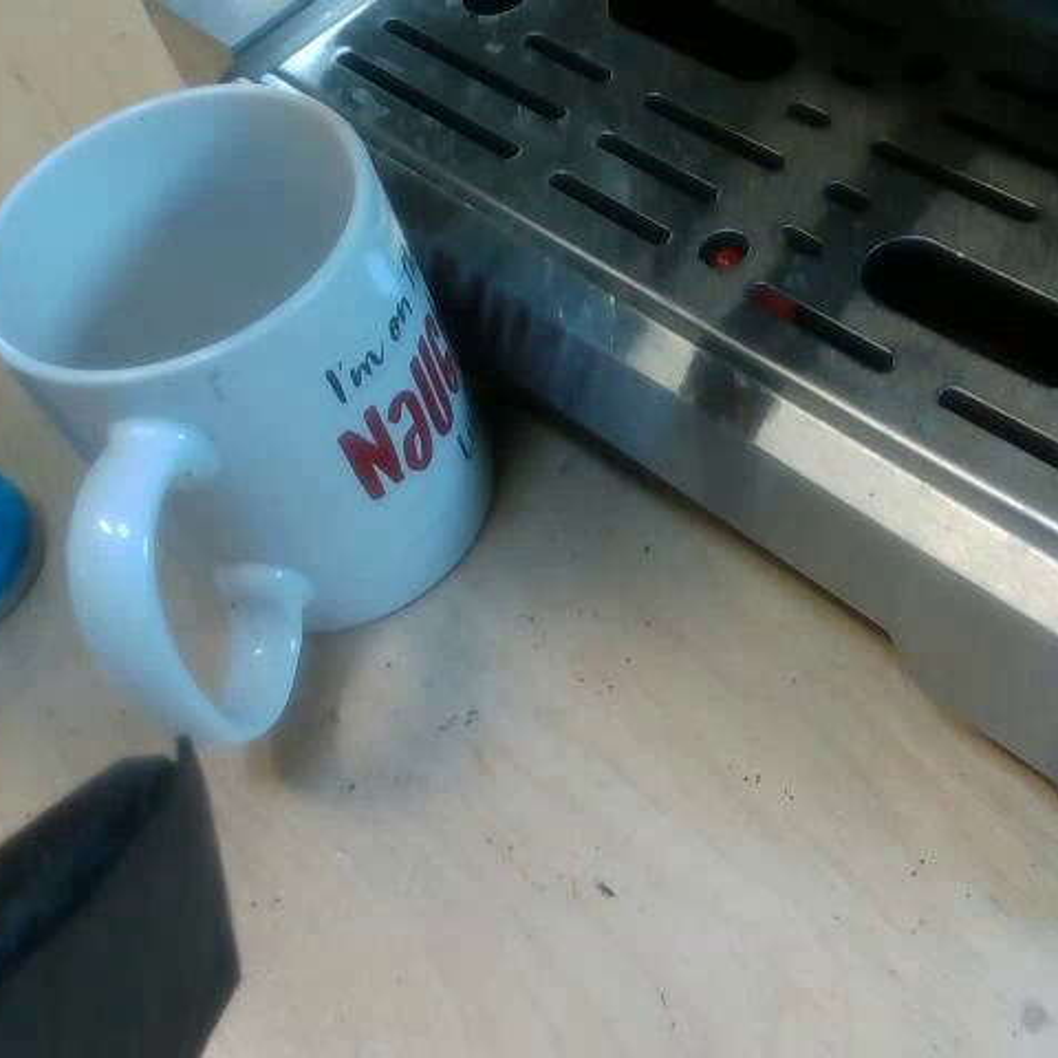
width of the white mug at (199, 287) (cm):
7
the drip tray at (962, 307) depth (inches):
11
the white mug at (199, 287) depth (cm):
31
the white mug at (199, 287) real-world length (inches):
5
